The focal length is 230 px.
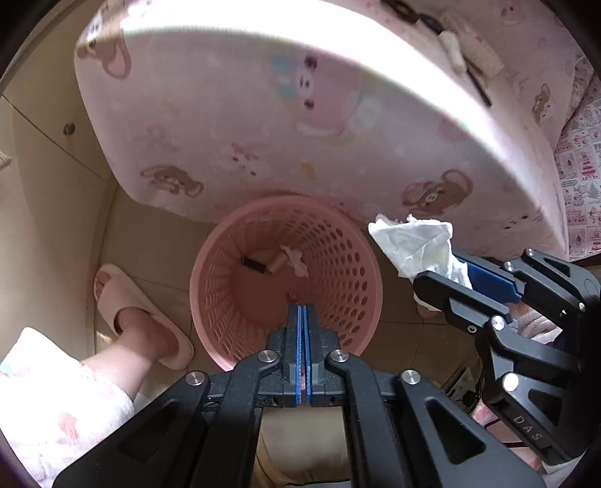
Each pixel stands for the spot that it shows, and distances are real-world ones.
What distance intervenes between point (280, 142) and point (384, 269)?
1.575 ft

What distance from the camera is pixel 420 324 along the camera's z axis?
56.9cm

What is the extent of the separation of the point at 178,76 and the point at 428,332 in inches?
29.25

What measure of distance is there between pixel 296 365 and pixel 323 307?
13.91 inches

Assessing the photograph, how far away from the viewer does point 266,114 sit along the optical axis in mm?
108

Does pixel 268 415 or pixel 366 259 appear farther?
pixel 268 415

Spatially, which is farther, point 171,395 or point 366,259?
point 366,259

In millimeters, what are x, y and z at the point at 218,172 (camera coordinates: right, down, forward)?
(-86, -83, 224)

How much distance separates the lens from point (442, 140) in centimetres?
9.4

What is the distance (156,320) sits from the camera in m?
0.379

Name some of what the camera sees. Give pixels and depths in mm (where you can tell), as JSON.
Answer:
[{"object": "pink slipper", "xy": [120, 294], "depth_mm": 339}, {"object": "pink perforated basket", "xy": [210, 262]}]

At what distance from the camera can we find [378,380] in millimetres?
69

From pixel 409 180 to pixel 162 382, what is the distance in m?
0.586

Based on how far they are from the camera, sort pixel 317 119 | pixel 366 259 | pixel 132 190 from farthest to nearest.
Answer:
pixel 366 259, pixel 132 190, pixel 317 119

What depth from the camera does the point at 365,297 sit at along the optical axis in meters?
0.318

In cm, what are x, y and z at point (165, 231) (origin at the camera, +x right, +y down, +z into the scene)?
(-28.3, -4.2, 42.9)

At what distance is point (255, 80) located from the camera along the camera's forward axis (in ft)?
0.270

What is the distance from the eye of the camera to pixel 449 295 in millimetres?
92
